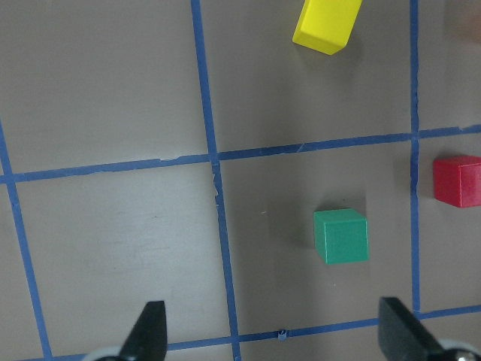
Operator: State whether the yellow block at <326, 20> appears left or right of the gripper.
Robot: Right
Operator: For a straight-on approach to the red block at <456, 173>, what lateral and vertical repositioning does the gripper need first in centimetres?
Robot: 22.1 centimeters to the right, 4.1 centimeters up
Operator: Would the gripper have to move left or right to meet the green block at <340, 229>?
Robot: Right
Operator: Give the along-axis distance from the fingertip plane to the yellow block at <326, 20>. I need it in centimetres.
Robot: 20.7 centimeters
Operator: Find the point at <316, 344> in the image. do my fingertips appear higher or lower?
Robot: Higher
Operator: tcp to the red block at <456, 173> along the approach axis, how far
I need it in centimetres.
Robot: 23.0 centimeters
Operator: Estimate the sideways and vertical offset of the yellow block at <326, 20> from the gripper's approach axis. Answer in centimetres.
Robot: 6.9 centimeters to the right, 19.4 centimeters up
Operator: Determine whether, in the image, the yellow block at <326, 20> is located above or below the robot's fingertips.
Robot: Above
